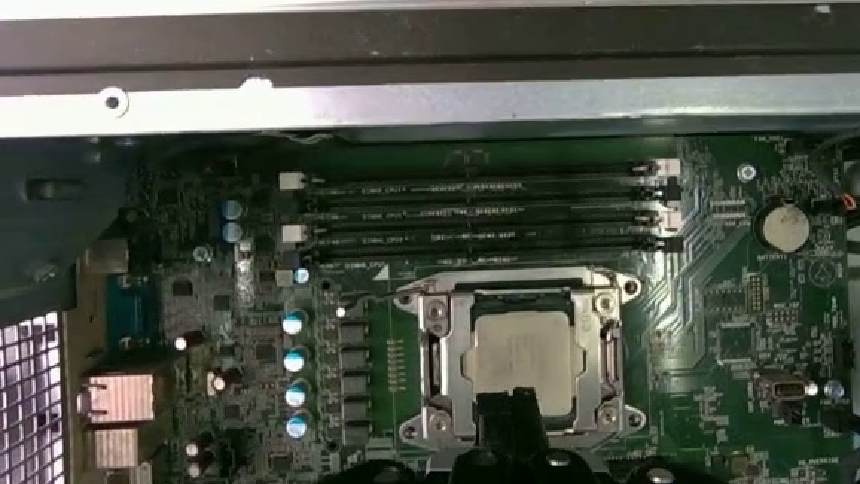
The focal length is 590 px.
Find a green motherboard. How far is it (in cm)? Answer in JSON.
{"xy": [289, 258], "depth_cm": 22.8}
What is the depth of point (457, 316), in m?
0.236
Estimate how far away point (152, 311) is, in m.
0.237
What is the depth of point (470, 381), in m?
0.236
